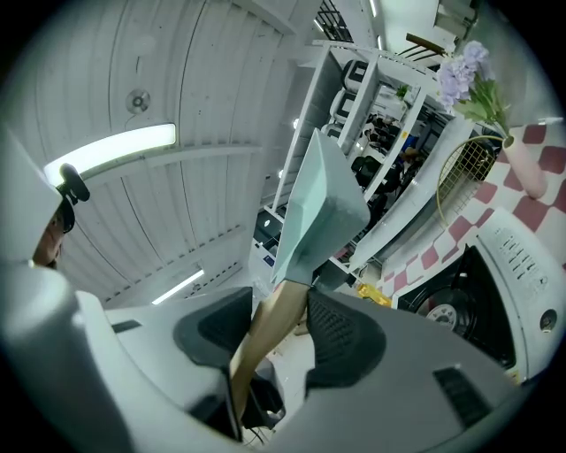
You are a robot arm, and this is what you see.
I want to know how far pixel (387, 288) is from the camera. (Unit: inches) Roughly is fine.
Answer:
around 16in
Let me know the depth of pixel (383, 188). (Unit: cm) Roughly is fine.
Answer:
around 187cm
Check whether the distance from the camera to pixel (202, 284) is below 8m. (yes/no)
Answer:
yes
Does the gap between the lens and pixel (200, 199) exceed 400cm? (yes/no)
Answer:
no
